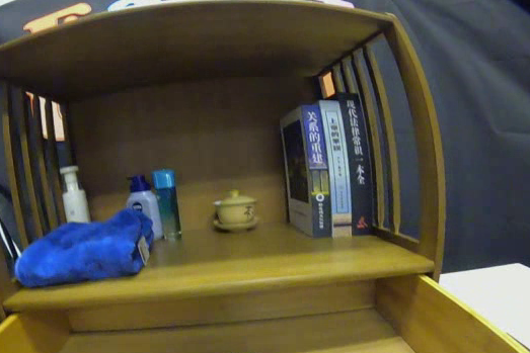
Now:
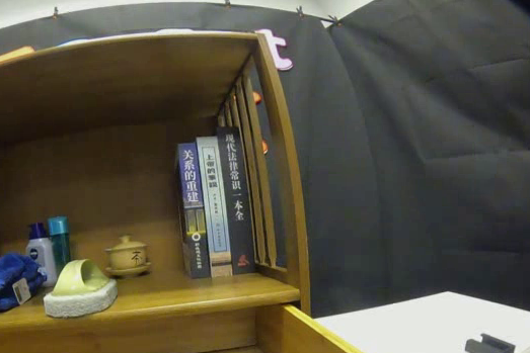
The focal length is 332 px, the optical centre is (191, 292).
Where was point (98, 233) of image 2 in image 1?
[198, 185]
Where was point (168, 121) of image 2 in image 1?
[268, 78]
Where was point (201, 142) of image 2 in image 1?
[323, 105]
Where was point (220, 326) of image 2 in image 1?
[342, 288]
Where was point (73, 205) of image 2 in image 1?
[168, 158]
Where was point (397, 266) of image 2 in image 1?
[467, 231]
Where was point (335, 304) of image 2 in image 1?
hidden
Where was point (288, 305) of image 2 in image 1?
[423, 275]
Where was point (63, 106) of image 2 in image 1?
[165, 57]
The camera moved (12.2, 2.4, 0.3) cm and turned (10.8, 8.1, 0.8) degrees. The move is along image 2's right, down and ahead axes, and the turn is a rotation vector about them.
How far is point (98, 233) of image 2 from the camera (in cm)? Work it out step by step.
In image 1: (198, 185)
Lens distortion: too large to triangulate
Depth: about 68.5 cm
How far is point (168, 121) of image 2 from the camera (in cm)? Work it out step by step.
In image 1: (268, 78)
Lens distortion: too large to triangulate
Depth: about 65.0 cm
